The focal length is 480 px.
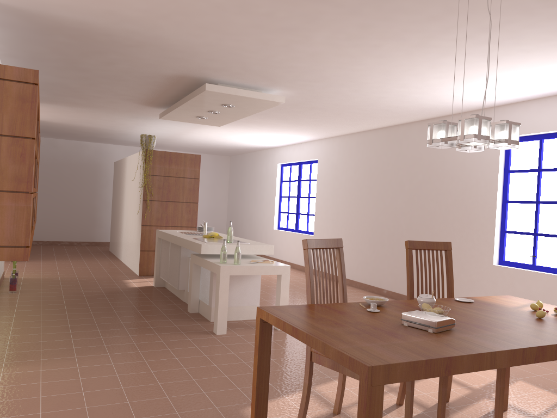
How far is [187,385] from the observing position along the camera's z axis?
3242 mm

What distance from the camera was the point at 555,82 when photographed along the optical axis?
439 centimetres

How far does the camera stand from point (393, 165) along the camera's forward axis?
7033mm

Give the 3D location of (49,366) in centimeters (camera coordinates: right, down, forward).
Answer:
(-163, 112, 344)

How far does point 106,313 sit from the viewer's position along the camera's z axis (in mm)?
5068

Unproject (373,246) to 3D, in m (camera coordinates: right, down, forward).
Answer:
(1.45, 0.58, 7.36)

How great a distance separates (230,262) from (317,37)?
2.33 m

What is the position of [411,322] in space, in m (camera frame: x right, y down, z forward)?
(0.58, 0.50, 2.12)

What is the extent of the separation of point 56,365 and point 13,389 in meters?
0.46

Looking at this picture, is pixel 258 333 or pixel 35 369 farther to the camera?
pixel 35 369

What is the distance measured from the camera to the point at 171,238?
19.9 feet

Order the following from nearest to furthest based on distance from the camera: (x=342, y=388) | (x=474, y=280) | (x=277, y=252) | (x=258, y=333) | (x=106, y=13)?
(x=258, y=333) → (x=342, y=388) → (x=106, y=13) → (x=474, y=280) → (x=277, y=252)

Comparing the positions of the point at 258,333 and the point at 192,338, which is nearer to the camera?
the point at 258,333

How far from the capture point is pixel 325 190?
28.6 feet

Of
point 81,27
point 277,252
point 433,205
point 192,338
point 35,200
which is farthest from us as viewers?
point 277,252

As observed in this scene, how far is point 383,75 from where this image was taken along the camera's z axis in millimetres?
4490

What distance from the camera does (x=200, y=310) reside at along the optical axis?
208 inches

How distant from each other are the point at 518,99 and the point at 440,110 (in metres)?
0.92

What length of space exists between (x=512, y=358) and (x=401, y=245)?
5.00 metres

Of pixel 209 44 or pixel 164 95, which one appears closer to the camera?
pixel 209 44

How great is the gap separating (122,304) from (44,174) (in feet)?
22.9

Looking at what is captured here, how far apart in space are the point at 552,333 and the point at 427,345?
718 mm

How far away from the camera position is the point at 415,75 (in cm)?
441
